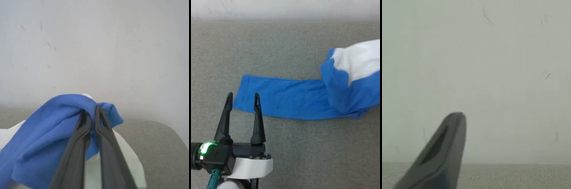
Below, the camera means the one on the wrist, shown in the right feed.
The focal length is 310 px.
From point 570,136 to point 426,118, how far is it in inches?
11.03

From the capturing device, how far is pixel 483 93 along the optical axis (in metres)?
0.584

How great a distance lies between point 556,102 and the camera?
574mm

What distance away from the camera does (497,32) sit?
1.777 ft

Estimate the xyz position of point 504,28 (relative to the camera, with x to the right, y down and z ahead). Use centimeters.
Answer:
(4.9, -11.6, 53.8)

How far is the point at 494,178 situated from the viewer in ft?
1.453

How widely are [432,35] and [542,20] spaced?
195mm

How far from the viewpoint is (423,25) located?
1.814 feet

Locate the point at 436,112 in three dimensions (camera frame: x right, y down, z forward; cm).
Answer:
(-7.3, 3.4, 60.7)

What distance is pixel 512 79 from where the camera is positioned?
0.568 metres

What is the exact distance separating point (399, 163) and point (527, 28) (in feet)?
0.990

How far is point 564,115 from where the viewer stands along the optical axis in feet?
1.906

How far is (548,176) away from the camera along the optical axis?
43.6cm

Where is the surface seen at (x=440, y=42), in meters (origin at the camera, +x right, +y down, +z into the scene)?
(-0.063, -0.092, 0.560)

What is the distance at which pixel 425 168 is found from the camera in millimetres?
85
